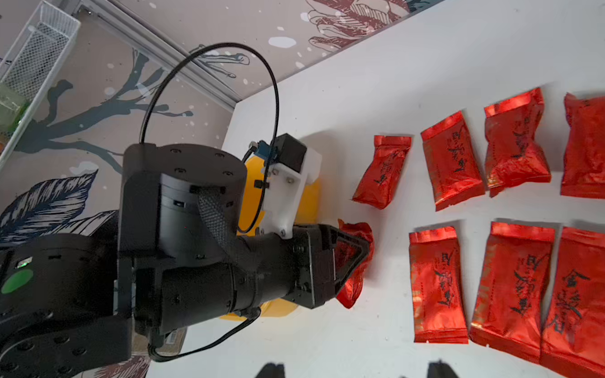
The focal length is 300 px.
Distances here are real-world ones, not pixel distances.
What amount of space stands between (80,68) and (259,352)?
651 mm

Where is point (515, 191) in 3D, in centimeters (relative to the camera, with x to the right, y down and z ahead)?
(21.1, 0.2, 27.1)

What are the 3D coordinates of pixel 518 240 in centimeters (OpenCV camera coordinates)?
(19.6, 4.3, 24.6)

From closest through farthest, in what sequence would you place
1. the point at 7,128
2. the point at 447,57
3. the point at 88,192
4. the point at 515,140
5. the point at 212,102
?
the point at 515,140 → the point at 447,57 → the point at 7,128 → the point at 88,192 → the point at 212,102

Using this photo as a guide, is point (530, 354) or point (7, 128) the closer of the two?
point (530, 354)

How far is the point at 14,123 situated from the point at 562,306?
76.4 cm

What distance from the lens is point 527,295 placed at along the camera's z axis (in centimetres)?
22.1

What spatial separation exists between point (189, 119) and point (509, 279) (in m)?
0.80

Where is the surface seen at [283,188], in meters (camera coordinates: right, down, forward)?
(-0.015, 0.000, 0.283)

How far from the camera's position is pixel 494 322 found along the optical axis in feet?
0.78

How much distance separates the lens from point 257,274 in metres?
0.23

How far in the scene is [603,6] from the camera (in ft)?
0.89

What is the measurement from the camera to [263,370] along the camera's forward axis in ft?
0.30

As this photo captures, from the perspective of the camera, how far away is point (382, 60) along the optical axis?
1.612 feet

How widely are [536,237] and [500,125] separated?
0.11 meters

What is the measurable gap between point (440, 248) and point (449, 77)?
220 millimetres

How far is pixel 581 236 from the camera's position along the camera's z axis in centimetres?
21.1

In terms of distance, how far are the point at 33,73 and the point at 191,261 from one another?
636 millimetres

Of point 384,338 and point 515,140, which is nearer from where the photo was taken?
point 515,140

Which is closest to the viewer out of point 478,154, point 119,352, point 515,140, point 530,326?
point 119,352

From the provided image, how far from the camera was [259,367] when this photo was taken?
436 mm

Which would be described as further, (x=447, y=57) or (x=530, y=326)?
(x=447, y=57)

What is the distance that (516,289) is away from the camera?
229 mm
